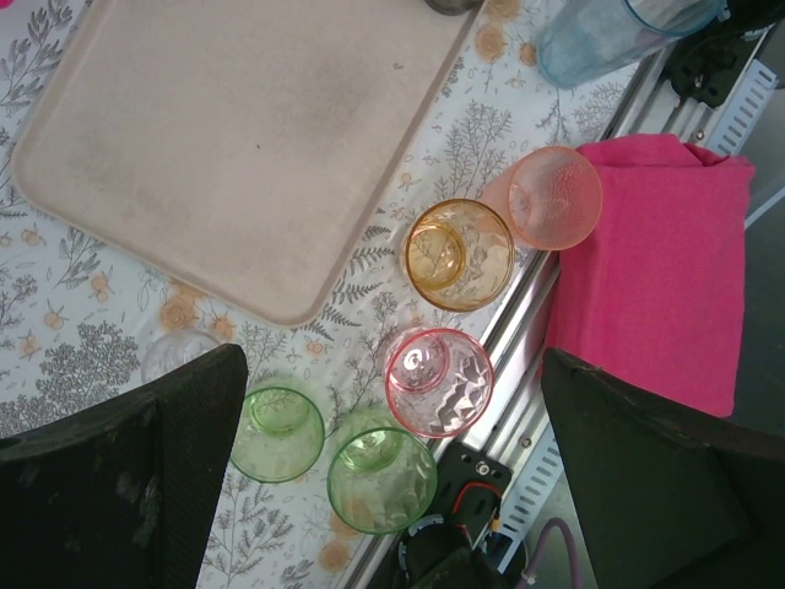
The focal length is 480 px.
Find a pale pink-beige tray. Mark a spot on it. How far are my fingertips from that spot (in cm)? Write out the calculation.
Where the fingertips would meet: pixel (391, 356), depth ≈ 14.9 cm
Pale pink-beige tray: pixel (225, 138), depth ≈ 40.2 cm
Forward = object depth − fingertip depth = 40.2 − 14.9 = 25.3 cm
Right of the fingertips ≈ -13.8 cm
Down from the fingertips ≈ -15.1 cm
Straight-line distance = √(forward² + right² + down²) = √(25.3² + (-13.8)² + (-15.1)²) = 32.5 cm
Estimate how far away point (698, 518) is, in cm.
7.2
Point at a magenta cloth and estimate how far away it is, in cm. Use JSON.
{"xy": [650, 300], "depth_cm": 42.7}
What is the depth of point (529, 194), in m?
0.439
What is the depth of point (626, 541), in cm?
9.4
